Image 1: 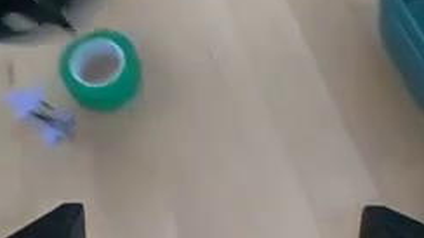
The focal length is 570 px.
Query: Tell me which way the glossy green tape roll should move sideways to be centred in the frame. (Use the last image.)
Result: right
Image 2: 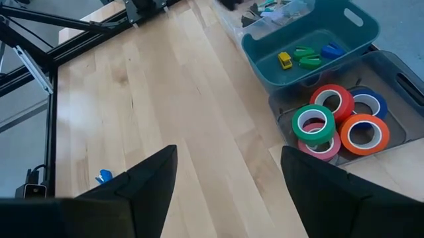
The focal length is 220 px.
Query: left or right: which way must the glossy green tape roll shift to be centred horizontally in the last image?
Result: left
